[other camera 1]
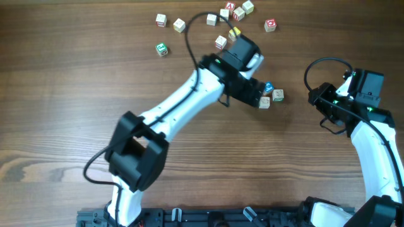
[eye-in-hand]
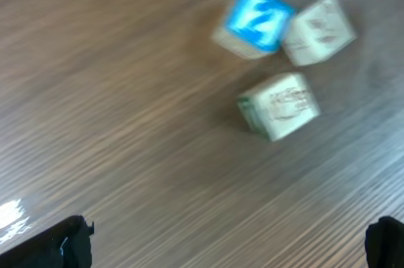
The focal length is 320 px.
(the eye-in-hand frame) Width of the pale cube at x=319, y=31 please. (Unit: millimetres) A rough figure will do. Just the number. 44
